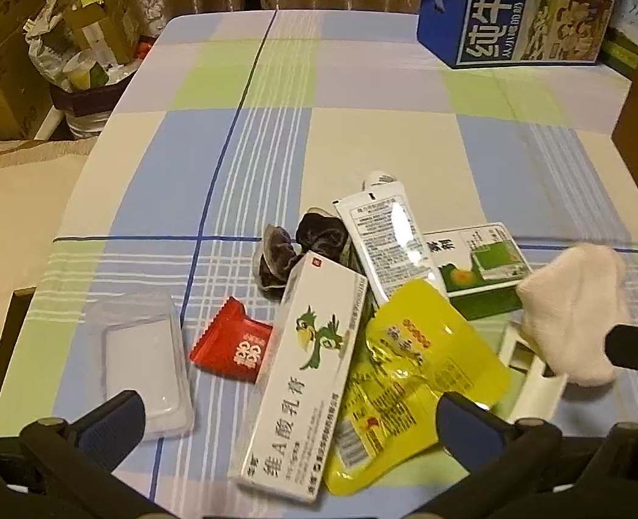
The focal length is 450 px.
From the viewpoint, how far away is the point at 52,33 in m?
0.851

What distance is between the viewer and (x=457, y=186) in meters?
0.368

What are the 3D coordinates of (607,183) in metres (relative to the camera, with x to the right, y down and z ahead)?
(0.289, -0.079, 0.384)

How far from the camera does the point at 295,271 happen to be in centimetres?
24.9

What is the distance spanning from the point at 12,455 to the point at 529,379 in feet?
0.793

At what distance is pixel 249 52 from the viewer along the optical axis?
51.5cm

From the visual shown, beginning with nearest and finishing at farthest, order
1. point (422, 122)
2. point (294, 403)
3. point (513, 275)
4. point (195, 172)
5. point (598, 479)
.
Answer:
1. point (598, 479)
2. point (294, 403)
3. point (513, 275)
4. point (195, 172)
5. point (422, 122)

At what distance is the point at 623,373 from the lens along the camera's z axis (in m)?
0.257

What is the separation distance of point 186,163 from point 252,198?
77 mm

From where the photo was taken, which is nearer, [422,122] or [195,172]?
[195,172]

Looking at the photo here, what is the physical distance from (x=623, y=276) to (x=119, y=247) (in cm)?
35.0

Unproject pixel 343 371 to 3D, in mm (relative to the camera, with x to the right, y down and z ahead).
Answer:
(13, 57, 226)

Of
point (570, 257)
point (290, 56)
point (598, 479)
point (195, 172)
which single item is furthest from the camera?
point (290, 56)

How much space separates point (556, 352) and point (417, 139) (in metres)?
0.244

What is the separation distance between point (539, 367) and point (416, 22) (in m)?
0.541

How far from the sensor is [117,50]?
0.924m

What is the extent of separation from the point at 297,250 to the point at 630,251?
0.942 feet

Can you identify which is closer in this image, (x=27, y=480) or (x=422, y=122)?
(x=27, y=480)

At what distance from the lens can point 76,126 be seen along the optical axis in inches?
39.45

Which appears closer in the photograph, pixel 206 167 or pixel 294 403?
pixel 294 403

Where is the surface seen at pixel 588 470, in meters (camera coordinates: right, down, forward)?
(0.051, 0.038, 0.066)

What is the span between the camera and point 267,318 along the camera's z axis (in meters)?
0.286

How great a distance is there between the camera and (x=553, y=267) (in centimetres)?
22.8
